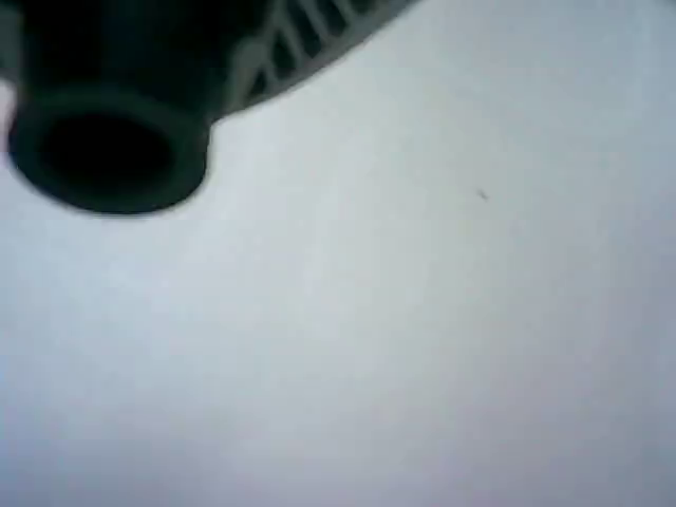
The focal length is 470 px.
> Compute the depth of the point at (517, 315) in camera coordinates.
0.194 metres
> Would you say the point at (44, 308) sits under 0.1 metres away from the camera? Write 1 for yes and 0 for no.
0
> Between the point at (590, 229) and the point at (85, 378), which is at greater depth?
the point at (85, 378)
> Say the depth of the point at (640, 411).
0.216 metres
> So how far away from us is the point at (517, 348) in this picture?
0.202 metres
> In this picture, how far from the camera is the point at (559, 278)?
0.185 metres
> The point at (44, 308) from the point at (85, 378), distance?
0.039 metres
